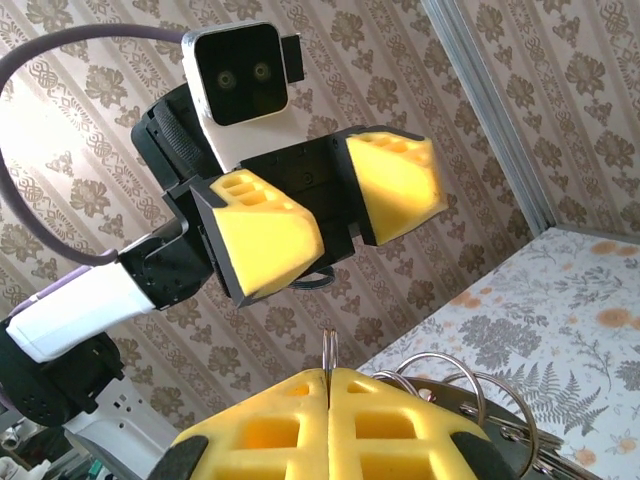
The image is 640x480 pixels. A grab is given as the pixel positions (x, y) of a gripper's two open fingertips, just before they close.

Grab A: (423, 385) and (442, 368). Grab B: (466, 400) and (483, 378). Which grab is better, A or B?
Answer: B

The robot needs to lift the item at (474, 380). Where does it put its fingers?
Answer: [[458, 391], [485, 375]]

